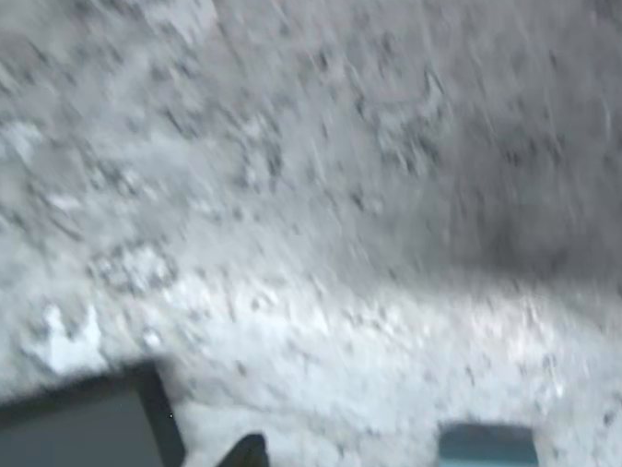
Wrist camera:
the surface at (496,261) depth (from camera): 5.9 inches
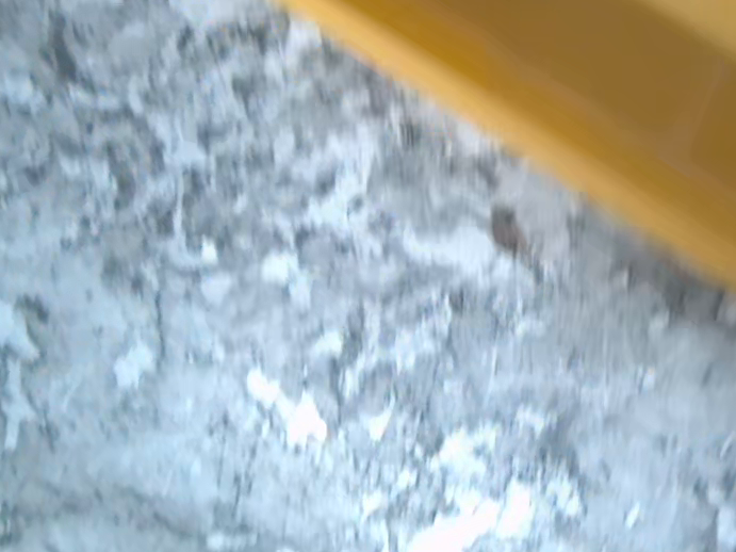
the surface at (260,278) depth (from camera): 8.6 inches
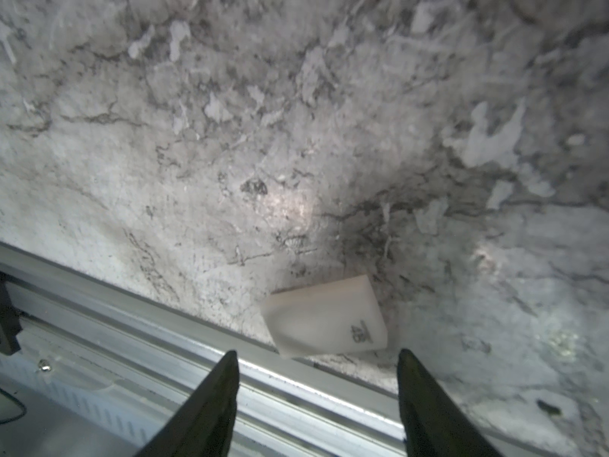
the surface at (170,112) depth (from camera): 3.9 inches
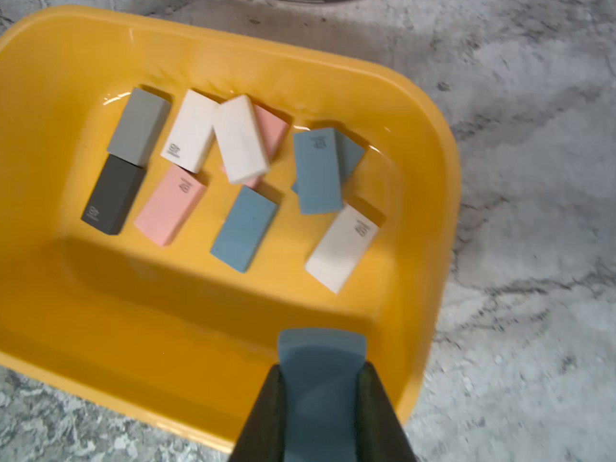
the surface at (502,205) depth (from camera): 7.4 inches
